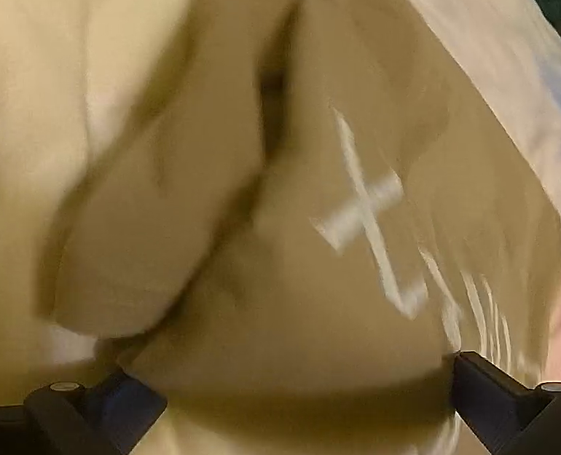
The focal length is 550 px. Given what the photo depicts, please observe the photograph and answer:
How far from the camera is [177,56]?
0.163 m

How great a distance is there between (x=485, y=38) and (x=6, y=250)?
374 millimetres

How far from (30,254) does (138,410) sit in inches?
1.78

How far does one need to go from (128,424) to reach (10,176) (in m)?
0.064

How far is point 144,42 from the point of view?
154 millimetres

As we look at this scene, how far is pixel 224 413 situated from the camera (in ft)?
0.426

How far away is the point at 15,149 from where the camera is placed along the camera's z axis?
0.393 feet

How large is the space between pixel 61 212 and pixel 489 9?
0.400 m

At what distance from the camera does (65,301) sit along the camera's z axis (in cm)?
12.0

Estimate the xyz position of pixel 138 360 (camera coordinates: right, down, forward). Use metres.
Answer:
(-0.033, 0.031, 0.120)

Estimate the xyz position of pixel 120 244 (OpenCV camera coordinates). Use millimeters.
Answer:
(-37, 4, 122)

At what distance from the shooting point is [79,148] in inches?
5.24

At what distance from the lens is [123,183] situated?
0.413 feet

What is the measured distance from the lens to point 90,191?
134 mm

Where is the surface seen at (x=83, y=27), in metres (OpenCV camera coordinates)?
(-0.057, -0.057, 0.139)

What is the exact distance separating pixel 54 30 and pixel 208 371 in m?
0.098

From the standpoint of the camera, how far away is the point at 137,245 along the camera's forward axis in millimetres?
123

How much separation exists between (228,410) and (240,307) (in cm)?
2.9
